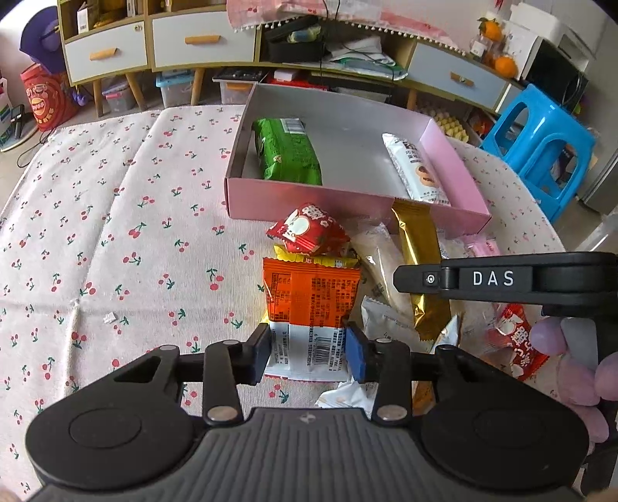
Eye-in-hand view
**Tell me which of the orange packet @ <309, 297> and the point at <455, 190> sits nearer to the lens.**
the orange packet @ <309, 297>

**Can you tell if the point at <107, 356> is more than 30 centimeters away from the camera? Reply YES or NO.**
NO

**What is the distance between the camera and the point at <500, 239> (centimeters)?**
29.1 centimeters

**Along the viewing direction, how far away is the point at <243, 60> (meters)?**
0.779 meters

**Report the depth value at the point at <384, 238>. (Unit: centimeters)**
22.2 centimeters

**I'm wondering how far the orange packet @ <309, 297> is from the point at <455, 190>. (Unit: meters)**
0.259 meters

